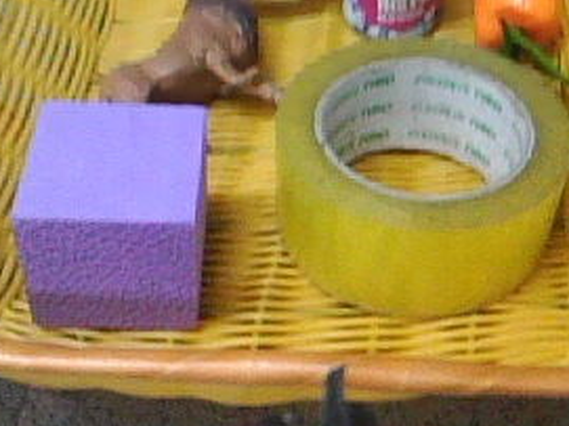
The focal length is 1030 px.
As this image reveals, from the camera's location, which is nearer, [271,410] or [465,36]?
[271,410]

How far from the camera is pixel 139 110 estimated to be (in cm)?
37.3

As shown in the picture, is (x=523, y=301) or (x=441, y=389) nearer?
(x=441, y=389)

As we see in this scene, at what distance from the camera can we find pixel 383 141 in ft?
1.437

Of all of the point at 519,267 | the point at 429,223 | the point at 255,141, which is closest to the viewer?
the point at 429,223

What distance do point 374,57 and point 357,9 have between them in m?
0.088

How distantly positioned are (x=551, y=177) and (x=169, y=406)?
0.158 meters

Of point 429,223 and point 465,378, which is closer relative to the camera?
point 465,378

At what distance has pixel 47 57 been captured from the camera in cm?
46.3

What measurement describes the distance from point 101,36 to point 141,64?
0.056m

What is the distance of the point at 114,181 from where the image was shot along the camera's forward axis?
0.343 m

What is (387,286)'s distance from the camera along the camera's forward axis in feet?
1.211

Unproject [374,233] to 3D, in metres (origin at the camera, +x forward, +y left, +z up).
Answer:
(0.353, -0.031, -0.007)

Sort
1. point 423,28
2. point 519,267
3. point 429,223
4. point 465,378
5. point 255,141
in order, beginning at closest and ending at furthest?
point 465,378 → point 429,223 → point 519,267 → point 255,141 → point 423,28

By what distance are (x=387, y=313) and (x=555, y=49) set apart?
0.173 metres

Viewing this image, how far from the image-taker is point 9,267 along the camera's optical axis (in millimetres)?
392

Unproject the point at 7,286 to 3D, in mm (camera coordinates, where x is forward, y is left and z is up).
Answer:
(391, 104, -28)

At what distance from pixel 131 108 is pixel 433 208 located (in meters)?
0.114

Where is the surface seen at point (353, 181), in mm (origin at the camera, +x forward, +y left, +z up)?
(362, -24, 11)

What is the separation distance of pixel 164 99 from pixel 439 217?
0.501 ft

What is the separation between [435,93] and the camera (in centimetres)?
41.9

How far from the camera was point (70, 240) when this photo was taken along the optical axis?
0.343 metres

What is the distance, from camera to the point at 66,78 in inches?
18.42
